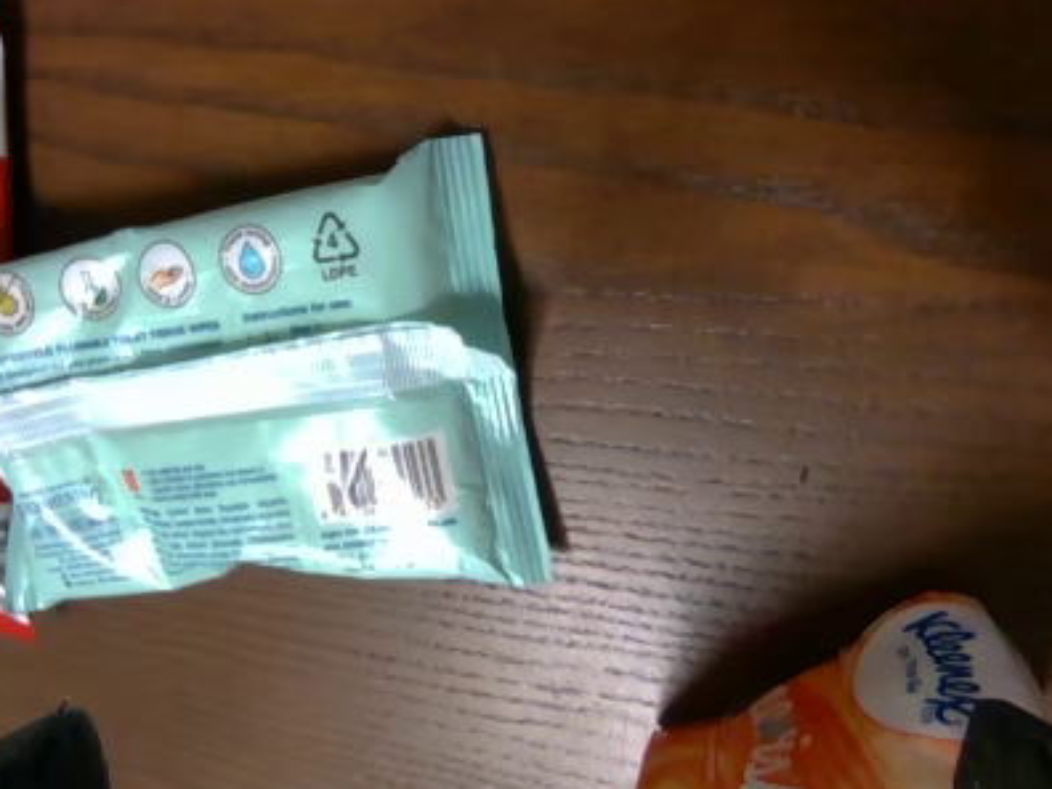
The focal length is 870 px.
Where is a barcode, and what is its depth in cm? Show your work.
Position in the image: (391, 476)
Opposite edges: (325, 480), (450, 473)
Span in pixels = √((450 − 325)² + (480 − 473)²) = 125 px
Actual span ≈ 2.5 cm
Depth = focal length × actual span / span in pixels = 870 × 2.5 / 125 = 17.4 cm
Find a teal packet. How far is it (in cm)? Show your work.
Position in the image: (320, 455)
Opposite edges: (259, 348), (271, 565)
Span in pixels = √((271 − 259)² + (565 − 348)²) = 217 px
Actual span ≈ 4.5 cm
Depth = focal length × actual span / span in pixels = 870 × 4.5 / 217 = 18.0 cm
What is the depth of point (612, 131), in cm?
15.3
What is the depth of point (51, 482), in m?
0.19
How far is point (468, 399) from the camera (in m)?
0.17
